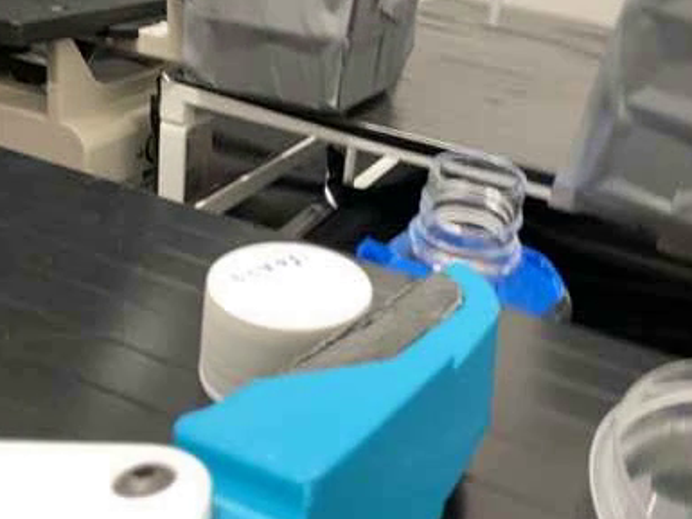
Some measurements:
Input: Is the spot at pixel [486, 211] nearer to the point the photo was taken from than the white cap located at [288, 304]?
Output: no
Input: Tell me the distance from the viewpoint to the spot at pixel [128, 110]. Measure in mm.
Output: 456 millimeters
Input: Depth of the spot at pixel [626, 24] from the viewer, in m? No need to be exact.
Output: 0.28 meters
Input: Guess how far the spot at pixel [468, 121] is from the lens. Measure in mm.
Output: 404 millimeters
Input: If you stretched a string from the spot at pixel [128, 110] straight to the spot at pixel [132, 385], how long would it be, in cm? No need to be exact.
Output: 30 centimeters
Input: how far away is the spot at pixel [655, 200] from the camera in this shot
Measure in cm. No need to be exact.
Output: 30 centimeters
